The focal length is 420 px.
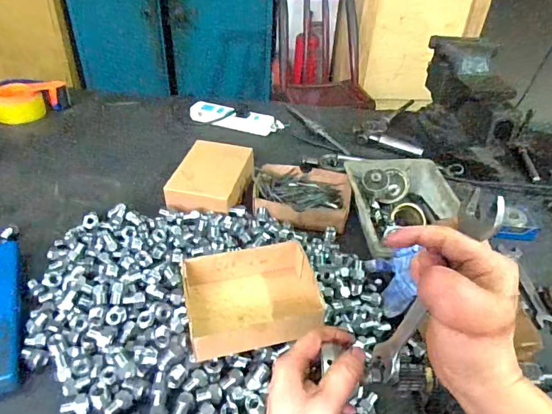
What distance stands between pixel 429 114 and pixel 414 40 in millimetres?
1240

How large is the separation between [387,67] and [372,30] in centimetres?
20.6

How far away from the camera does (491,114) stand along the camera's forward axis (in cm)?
91.0

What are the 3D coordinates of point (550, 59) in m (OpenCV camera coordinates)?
(0.862, -0.465, 1.334)

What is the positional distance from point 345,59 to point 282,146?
1.48m

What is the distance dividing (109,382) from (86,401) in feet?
0.10

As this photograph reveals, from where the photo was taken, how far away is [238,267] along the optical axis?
0.56 meters

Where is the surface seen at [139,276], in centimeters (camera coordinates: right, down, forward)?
(-19.3, 9.8, 59.9)

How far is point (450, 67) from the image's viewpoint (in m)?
1.02

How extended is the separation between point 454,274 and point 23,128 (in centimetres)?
106.0

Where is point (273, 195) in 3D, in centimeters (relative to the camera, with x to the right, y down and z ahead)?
(-0.5, -2.1, 76.6)

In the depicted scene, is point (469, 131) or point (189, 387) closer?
point (189, 387)

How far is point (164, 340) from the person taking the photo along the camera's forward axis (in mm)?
514

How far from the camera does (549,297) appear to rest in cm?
63.7

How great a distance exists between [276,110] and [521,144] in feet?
1.96

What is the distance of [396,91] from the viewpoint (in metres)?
2.25

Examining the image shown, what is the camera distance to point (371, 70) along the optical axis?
218.6 cm

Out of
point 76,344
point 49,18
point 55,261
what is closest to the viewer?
point 76,344

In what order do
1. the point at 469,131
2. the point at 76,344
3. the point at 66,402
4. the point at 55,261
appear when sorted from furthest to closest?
the point at 469,131 > the point at 55,261 > the point at 76,344 > the point at 66,402

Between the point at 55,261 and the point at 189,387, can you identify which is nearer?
the point at 189,387

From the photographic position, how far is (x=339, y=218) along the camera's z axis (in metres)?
0.73

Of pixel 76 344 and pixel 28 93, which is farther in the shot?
pixel 28 93

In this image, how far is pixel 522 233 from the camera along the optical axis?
0.77m
